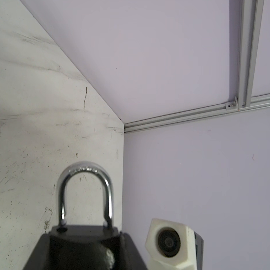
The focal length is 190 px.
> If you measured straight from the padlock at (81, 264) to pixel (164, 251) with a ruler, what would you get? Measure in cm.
11.3 centimeters
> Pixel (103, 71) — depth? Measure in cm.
57.2 centimeters
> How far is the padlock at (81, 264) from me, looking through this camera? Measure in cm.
8.0 centimeters
